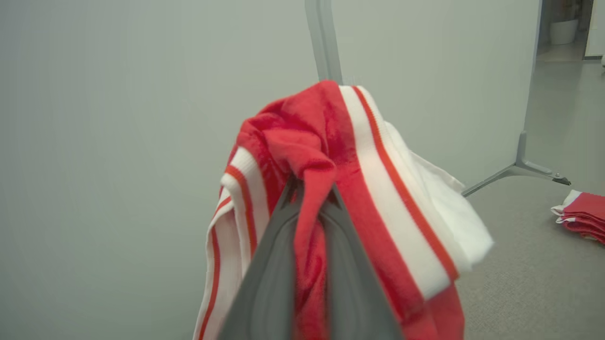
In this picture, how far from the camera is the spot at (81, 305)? approximately 504 mm
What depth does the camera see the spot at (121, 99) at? approximately 432 mm
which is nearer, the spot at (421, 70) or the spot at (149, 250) the spot at (149, 250)
